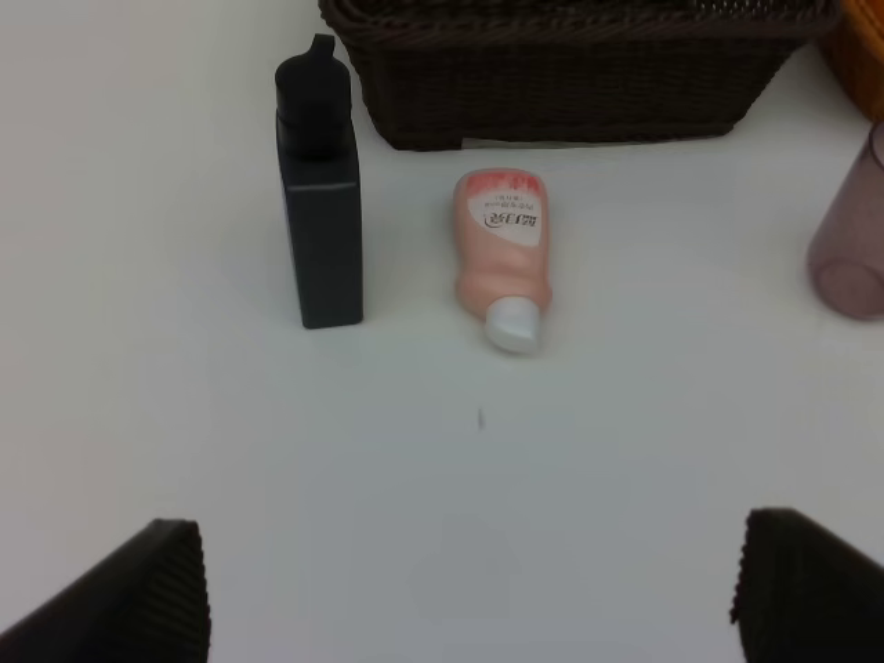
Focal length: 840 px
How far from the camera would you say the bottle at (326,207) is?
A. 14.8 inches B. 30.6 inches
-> A
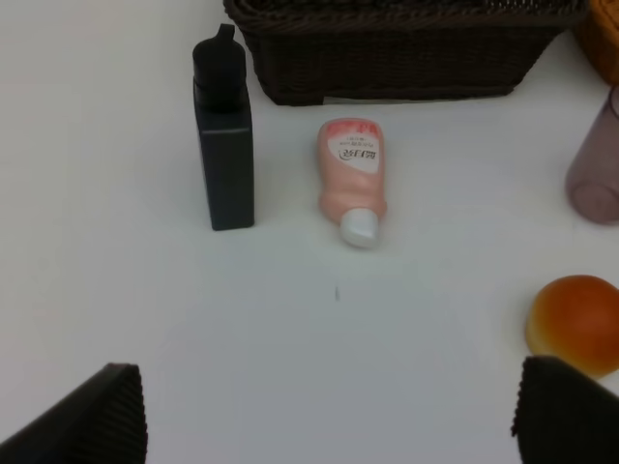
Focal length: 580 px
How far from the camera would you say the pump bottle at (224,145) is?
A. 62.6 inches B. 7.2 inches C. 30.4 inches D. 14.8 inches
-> D
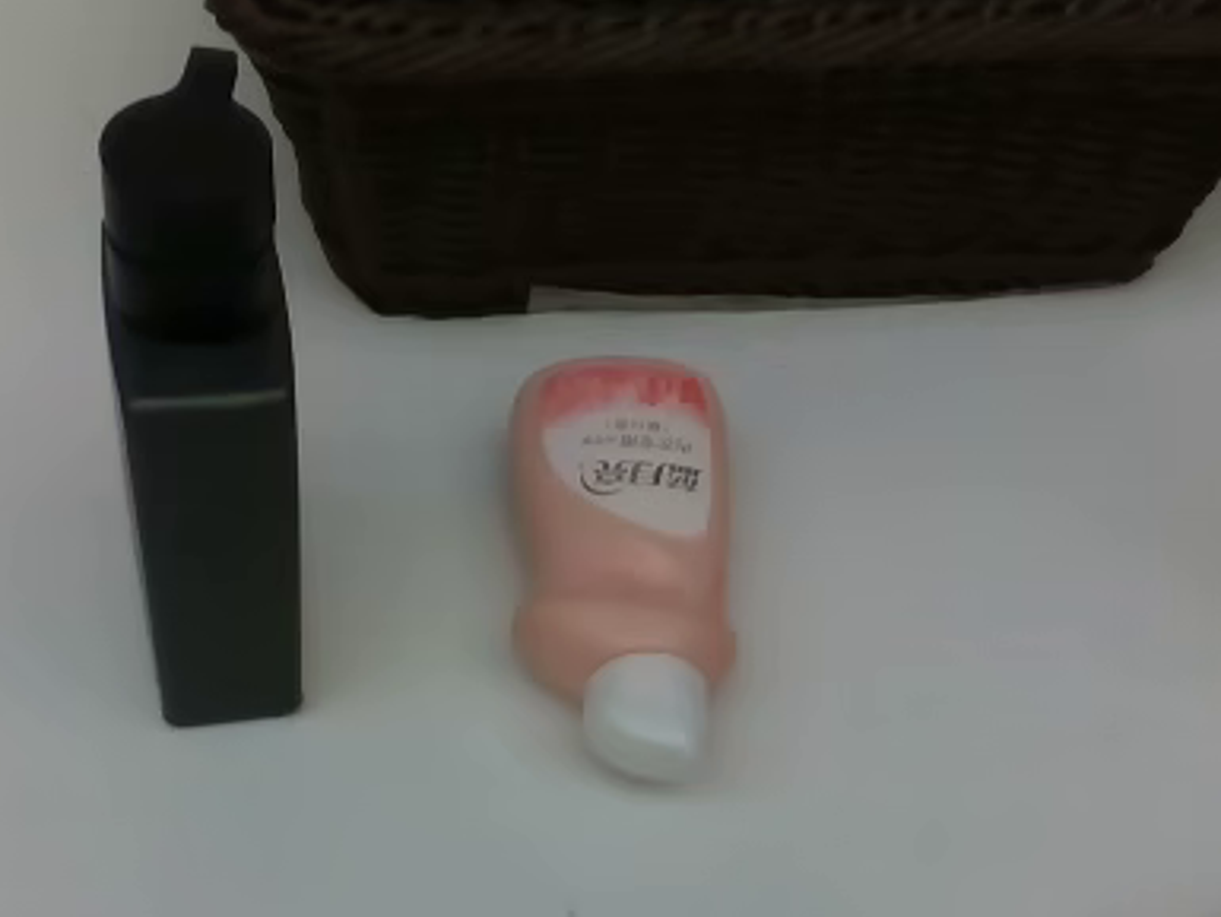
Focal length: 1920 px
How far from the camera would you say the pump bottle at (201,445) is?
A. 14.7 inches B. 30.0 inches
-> A
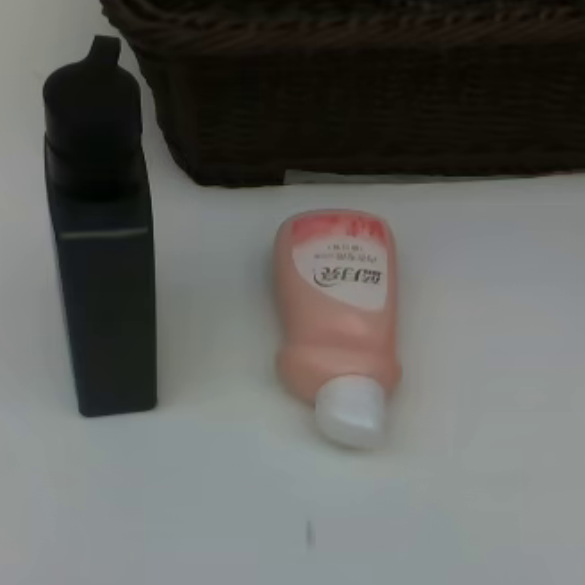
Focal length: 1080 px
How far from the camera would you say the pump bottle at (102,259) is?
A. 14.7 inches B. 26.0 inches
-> A
